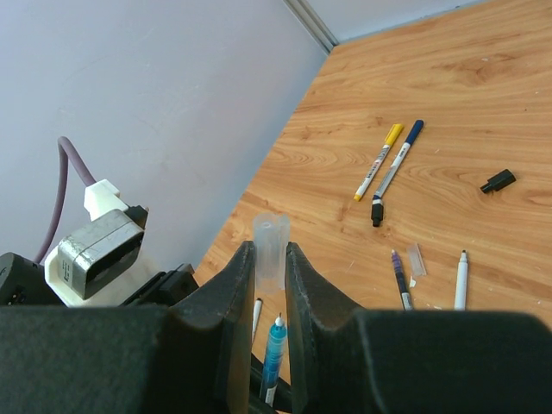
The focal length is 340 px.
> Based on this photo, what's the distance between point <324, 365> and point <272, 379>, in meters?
~0.155 meters
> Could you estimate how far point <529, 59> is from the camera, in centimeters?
43.3 centimeters, roughly.
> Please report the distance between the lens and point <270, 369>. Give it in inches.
7.2 inches from the camera.
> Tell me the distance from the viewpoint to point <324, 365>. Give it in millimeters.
Depth: 52 millimeters.
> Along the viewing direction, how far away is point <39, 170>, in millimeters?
Point <39, 170> sits about 632 millimeters away.
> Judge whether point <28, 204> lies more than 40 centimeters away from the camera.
Yes
